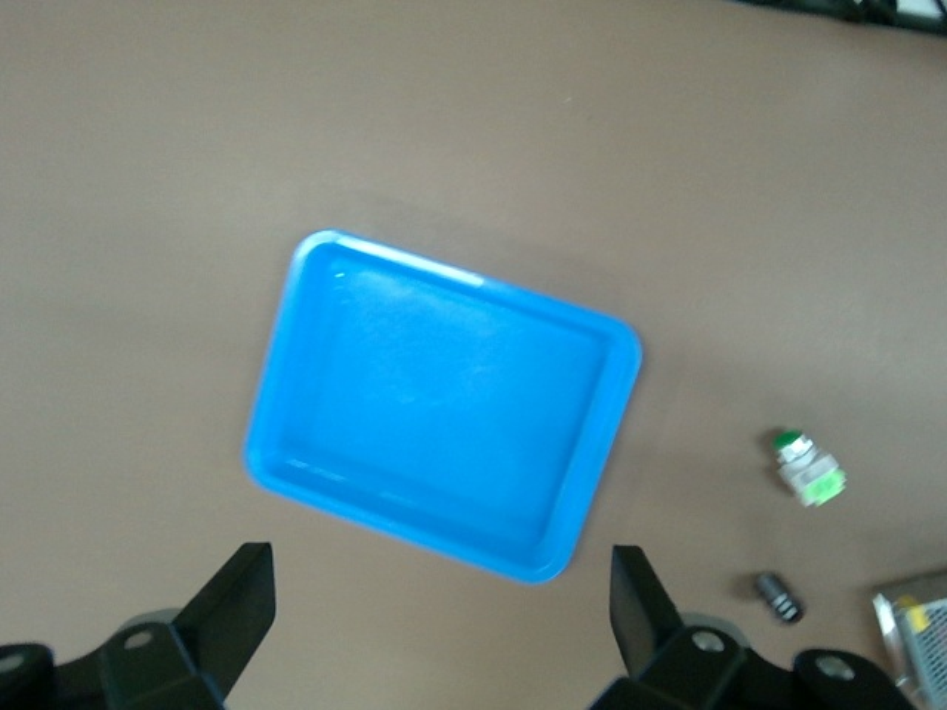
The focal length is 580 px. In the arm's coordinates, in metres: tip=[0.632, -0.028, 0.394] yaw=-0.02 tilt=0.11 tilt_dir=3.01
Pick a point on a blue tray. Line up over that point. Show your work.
Blue tray: pixel (441, 403)
Spot straight below the gripper: (514, 394)
Error right in the picture ≈ -0.072 m
Error up in the picture ≈ -0.007 m
Picture right, in the arm's axes = (cos(yaw), sin(yaw)) = (cos(-0.02), sin(-0.02)) = (1.000, -0.020)
Picture up, in the arm's axes = (-sin(yaw), cos(yaw)) = (0.020, 1.000)
Move = error right * picture right + error up * picture up = -0.072 * (1.000, -0.020) + (-0.007) * (0.020, 1.000) = (-0.072, -0.006) m
New position = tip + move = (0.632, -0.028) + (-0.072, -0.006) = (0.560, -0.034) m
Length of the move = sqrt((-0.072)^2 + (-0.006)^2) = 0.072 m
Already lined up (within 0.02 m)? 0.072 >= 0.02, so no
